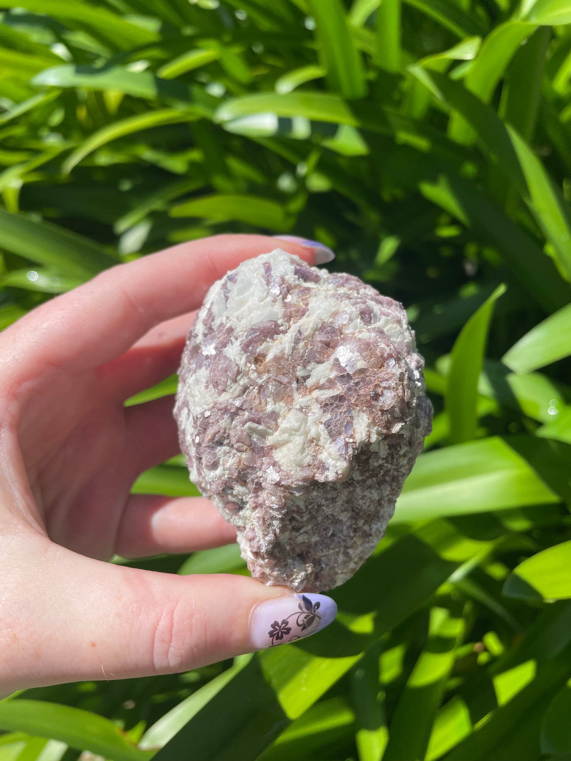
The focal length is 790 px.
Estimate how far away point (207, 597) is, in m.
0.241
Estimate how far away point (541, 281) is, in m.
0.347
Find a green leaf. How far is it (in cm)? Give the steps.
Position in the image: (467, 372)
Endpoints: (454, 442), (499, 285)
Span in the image = √((499 - 454)² + (442 - 285)²) = 163 px
Actual span ≈ 6.5 cm
Distance from the camera = focal length × actual span / span in the image = 790 × 6.5 / 163 = 31.5 cm
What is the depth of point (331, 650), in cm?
29.4
